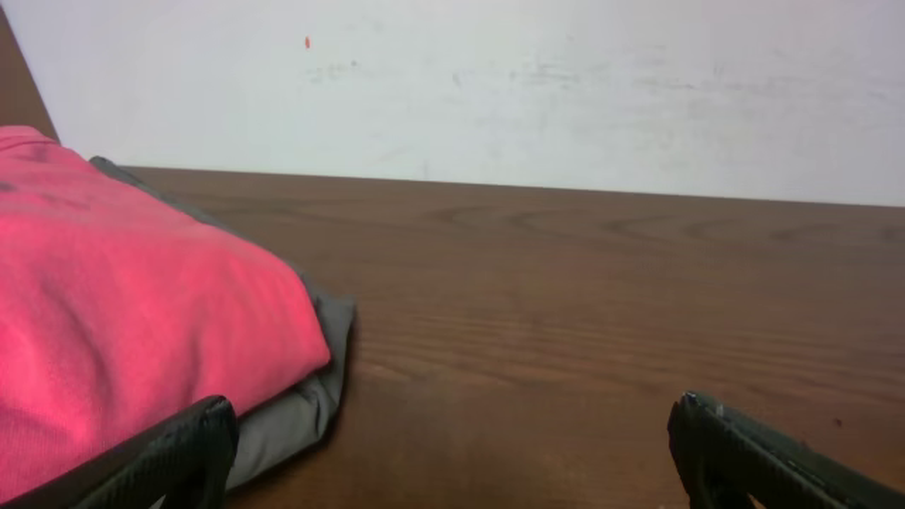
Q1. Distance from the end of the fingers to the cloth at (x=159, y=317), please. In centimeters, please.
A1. approx. 15.6 centimeters

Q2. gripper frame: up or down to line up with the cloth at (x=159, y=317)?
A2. down

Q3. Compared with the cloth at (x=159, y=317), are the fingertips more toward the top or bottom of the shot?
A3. bottom

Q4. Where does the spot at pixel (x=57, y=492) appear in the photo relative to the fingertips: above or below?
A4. below

